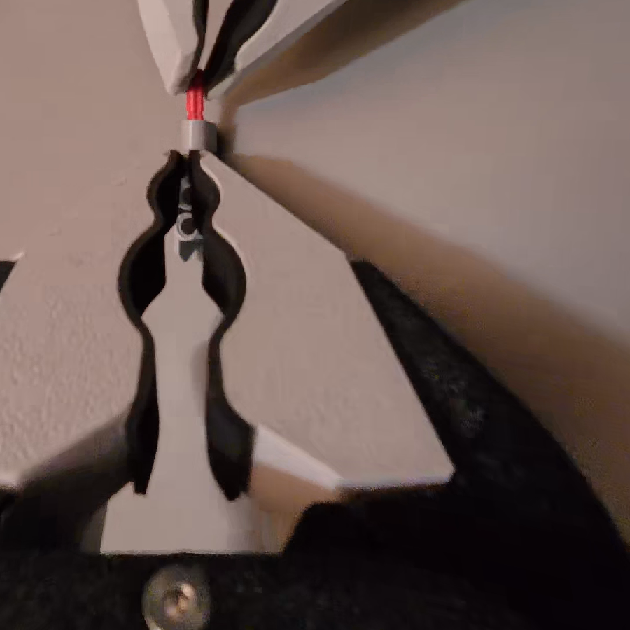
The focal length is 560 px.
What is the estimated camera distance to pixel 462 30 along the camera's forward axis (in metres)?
0.136

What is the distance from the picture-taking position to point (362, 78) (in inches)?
5.60

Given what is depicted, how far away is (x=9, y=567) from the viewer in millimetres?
52

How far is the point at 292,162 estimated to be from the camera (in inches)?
5.81

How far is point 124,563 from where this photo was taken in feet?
0.180

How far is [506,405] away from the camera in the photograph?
0.084 metres

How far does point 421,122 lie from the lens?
0.140 m

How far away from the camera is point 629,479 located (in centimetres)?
13.4
